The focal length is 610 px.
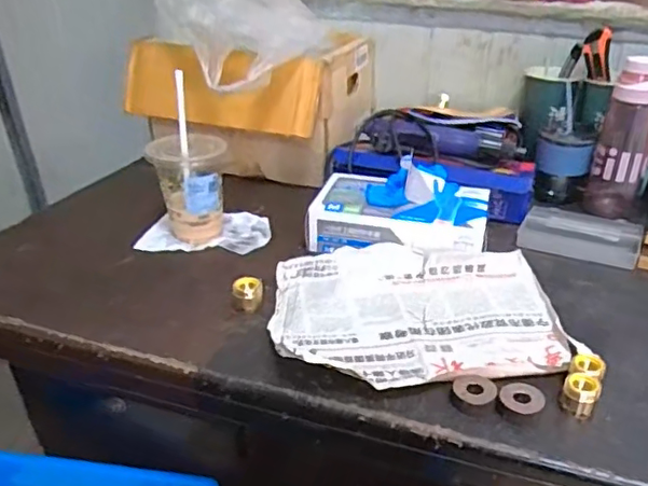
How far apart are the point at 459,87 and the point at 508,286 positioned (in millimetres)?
454

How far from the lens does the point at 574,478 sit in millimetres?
470

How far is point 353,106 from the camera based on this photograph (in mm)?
1029

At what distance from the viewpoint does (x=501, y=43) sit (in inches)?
39.11

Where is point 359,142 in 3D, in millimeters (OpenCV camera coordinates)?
(55, -139, 905)

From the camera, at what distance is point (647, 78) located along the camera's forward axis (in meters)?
0.82

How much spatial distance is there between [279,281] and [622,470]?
1.356 feet

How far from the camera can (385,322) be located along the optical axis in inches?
25.66

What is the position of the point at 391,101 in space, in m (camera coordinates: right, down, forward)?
(0.122, -0.239, 1.098)

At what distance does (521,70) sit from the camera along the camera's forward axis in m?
0.99

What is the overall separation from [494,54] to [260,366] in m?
0.68

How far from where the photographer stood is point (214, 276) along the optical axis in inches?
29.72

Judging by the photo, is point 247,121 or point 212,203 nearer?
point 212,203

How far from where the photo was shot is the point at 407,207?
760 mm

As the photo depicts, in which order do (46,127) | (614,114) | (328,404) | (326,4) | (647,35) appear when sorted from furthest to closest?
(46,127) > (326,4) > (647,35) > (614,114) > (328,404)

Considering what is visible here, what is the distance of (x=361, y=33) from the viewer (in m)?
1.06

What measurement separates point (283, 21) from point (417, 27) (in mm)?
259

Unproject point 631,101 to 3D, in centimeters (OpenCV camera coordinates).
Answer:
(41.8, -18.8, 82.8)

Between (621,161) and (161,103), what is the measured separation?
69.1 centimetres

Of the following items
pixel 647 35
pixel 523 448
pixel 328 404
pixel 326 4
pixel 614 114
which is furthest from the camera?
pixel 326 4

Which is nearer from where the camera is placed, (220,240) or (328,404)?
(328,404)

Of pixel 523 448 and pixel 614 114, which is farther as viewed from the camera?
pixel 614 114

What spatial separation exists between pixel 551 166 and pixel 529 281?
27.8 centimetres
